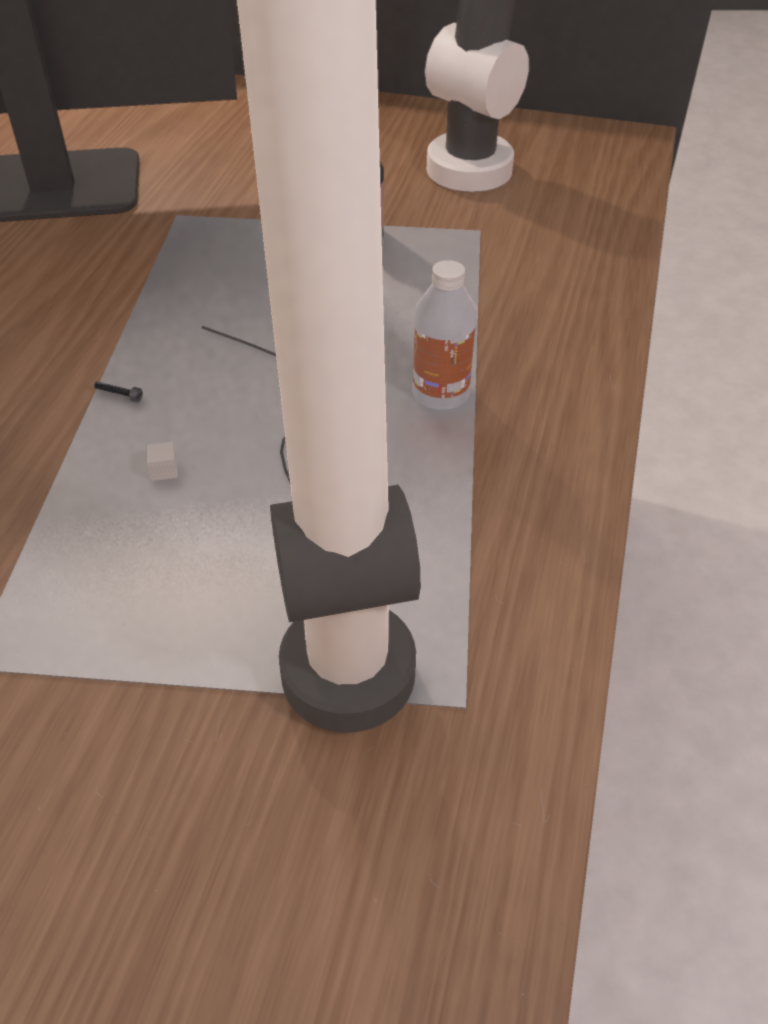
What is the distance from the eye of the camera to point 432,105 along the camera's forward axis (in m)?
1.443

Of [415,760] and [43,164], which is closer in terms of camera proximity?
[415,760]

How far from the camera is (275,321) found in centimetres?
50.1

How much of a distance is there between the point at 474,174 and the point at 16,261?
1.942 feet

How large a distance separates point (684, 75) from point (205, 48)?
0.679 metres

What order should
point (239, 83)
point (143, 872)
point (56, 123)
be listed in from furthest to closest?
point (239, 83) → point (56, 123) → point (143, 872)

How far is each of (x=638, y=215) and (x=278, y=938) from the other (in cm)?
99.0

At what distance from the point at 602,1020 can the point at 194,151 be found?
4.395 feet

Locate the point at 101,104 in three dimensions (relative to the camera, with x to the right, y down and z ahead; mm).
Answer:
(-359, -518, 1192)

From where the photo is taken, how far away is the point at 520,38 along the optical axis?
1.366m

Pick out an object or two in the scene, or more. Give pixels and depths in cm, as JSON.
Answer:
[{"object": "bottle", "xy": [444, 339], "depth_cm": 89.0}]

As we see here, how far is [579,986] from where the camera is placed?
4.313ft

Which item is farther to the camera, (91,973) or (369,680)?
(369,680)

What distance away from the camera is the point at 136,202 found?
1.230 m

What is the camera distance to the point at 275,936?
0.604 metres

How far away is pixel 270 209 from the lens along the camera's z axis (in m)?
0.456

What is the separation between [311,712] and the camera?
27.15 inches

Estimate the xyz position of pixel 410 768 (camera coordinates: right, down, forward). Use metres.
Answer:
(0.019, 0.187, 0.685)
